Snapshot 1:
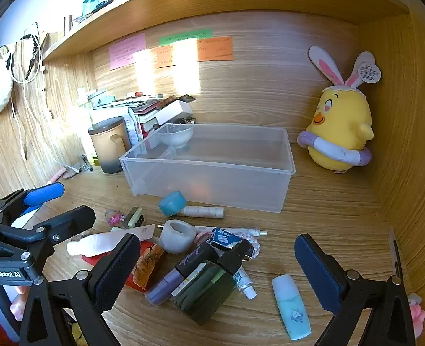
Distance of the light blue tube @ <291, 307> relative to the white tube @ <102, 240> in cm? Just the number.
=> 23.3
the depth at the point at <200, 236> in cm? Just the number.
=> 20.4
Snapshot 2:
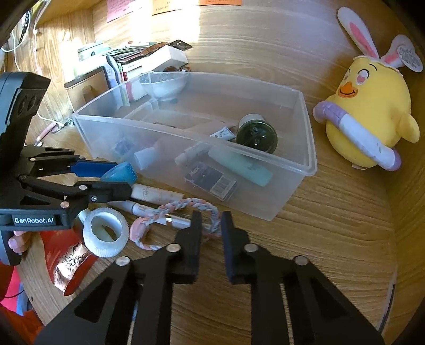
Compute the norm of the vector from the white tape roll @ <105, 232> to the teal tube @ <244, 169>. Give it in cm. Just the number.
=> 12.0
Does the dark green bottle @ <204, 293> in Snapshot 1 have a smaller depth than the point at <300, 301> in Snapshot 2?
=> no
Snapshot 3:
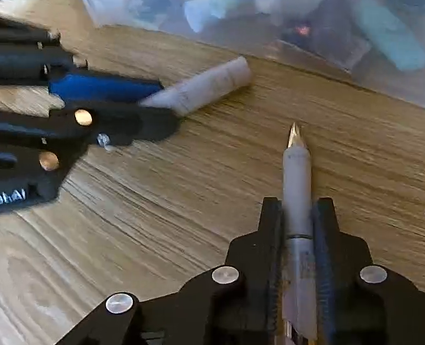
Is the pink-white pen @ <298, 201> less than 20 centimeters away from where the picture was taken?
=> yes
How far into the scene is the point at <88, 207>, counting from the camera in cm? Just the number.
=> 15.8
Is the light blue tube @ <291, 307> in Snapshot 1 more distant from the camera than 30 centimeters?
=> no
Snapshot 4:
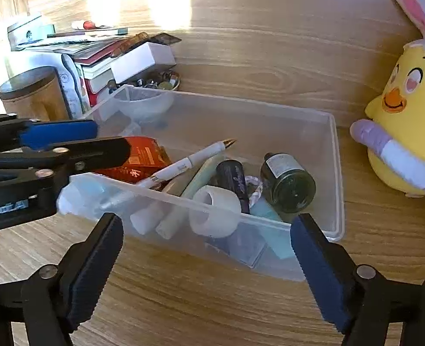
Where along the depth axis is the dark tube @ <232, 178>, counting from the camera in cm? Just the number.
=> 23.3
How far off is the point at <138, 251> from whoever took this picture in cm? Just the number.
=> 22.6
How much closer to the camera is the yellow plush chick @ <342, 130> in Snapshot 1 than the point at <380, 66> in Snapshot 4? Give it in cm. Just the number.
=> 4.4
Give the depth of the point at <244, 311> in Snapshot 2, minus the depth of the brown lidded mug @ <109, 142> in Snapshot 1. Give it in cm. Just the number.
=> -25.0
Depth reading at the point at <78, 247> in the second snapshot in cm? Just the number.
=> 9.2
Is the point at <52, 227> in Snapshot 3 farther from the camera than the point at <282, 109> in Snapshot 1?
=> no
